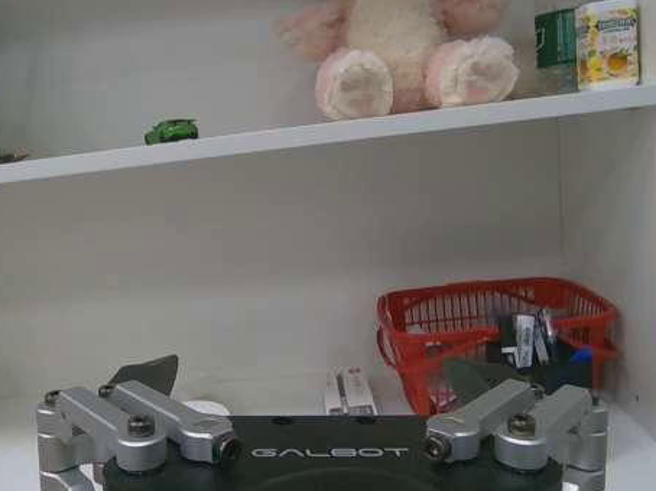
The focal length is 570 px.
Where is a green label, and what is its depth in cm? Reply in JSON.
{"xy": [555, 26], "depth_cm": 57.5}
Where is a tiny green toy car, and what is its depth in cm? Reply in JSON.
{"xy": [172, 130], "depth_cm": 57.7}
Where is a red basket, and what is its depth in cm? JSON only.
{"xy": [455, 315], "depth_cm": 76.9}
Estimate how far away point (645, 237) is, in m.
0.542
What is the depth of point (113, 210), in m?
0.799
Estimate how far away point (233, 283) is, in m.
0.802
